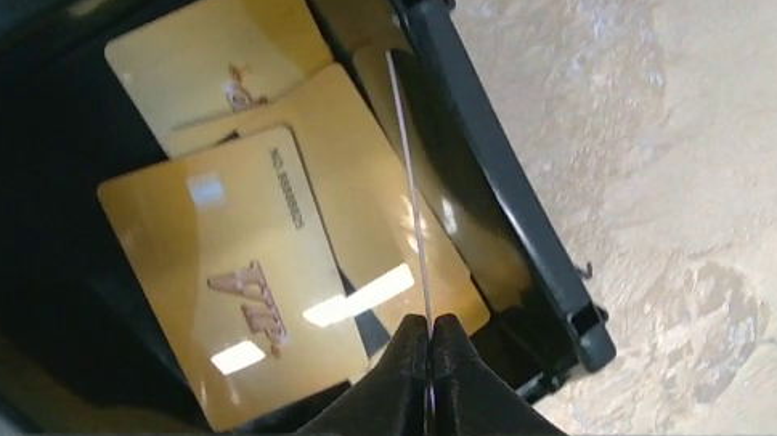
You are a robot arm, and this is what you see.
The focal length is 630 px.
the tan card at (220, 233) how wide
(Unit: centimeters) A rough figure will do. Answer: 5 cm or so.
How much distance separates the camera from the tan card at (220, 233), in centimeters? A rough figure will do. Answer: I'd estimate 18 cm.
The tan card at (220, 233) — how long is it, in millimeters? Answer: I'd say 83 mm.
